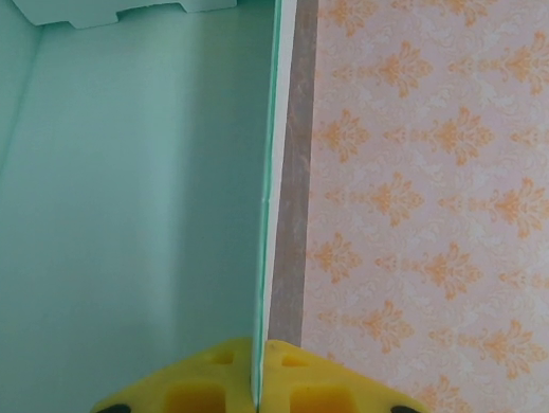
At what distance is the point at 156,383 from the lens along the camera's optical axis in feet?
0.230

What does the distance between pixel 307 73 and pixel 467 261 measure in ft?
0.863

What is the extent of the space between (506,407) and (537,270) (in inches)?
5.68

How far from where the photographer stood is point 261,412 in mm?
63

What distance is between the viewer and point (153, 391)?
6.8 cm

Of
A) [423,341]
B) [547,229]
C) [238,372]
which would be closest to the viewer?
[238,372]

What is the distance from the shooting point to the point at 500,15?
42.1 cm

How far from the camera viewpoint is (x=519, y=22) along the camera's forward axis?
0.416 m

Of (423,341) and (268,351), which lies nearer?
(268,351)

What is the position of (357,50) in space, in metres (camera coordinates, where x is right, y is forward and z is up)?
(0.093, 0.472, 0.178)

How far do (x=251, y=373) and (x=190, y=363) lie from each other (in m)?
0.012

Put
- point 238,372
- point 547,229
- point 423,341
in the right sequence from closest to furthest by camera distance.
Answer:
1. point 238,372
2. point 547,229
3. point 423,341

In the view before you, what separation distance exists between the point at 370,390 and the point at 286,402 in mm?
14

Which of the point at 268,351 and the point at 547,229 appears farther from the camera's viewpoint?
the point at 547,229

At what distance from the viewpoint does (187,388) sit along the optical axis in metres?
0.071

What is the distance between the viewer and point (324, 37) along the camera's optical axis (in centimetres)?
48.4

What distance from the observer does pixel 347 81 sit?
47.7 cm

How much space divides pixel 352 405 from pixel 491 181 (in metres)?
0.421

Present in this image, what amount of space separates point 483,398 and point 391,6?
430mm

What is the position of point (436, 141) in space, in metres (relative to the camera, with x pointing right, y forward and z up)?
(0.172, 0.446, 0.069)

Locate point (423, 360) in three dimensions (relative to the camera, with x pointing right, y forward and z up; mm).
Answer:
(163, 457, -168)

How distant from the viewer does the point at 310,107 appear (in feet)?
1.555
